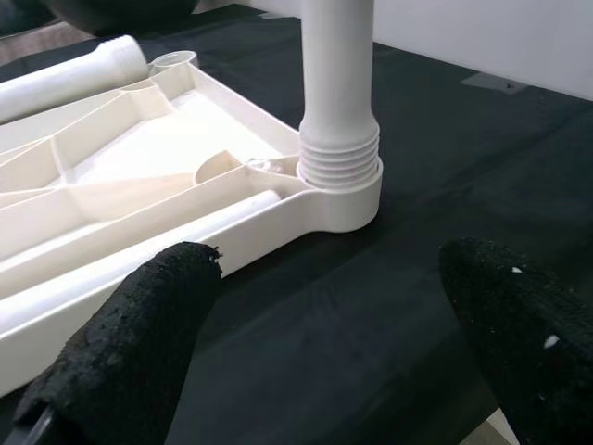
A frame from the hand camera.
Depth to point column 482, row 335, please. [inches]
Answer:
3.3 inches
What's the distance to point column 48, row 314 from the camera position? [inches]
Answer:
6.8 inches
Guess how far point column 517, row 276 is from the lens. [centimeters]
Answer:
7.3 centimeters
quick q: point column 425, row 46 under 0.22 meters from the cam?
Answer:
no
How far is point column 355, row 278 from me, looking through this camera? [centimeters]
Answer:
22.5 centimeters
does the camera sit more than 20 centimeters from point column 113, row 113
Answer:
yes
